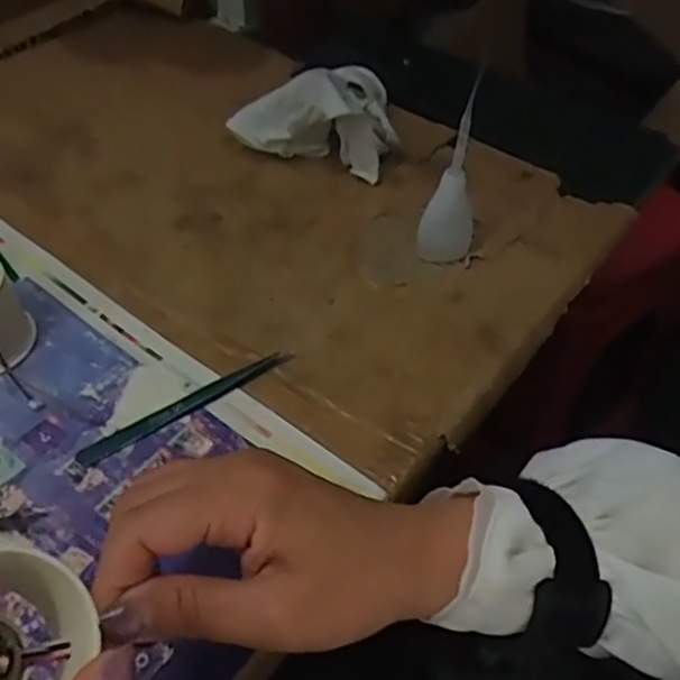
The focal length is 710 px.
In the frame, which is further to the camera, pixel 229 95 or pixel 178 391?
pixel 229 95

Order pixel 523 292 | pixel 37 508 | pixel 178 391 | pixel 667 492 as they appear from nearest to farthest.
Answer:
pixel 667 492
pixel 37 508
pixel 178 391
pixel 523 292

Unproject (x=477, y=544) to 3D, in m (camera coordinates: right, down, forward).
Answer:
(0.050, 0.075, 0.258)

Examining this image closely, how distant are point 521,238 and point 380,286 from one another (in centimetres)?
11.0

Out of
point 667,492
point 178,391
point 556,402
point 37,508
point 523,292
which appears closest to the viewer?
point 667,492

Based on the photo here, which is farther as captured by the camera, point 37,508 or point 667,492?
point 37,508

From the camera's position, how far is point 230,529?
0.777 feet

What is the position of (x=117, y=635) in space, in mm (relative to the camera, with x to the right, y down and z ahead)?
(-71, 94, 225)

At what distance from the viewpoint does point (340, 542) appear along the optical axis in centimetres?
23.9

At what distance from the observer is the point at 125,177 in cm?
51.9

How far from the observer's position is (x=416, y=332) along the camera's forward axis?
0.428 metres

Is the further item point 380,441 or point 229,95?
point 229,95

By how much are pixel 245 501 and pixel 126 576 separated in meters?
0.045

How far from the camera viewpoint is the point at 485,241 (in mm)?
484

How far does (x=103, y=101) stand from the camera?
1.878 ft

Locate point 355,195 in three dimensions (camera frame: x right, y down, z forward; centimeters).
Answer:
(1.1, -10.6, 51.9)

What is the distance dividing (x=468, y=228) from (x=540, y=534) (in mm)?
233

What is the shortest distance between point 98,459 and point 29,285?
13.9 cm

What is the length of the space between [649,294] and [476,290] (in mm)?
847

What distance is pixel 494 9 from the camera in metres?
0.978

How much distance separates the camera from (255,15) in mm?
679

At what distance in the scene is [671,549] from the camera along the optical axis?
0.285 meters

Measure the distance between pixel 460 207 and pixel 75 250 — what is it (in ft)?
0.821
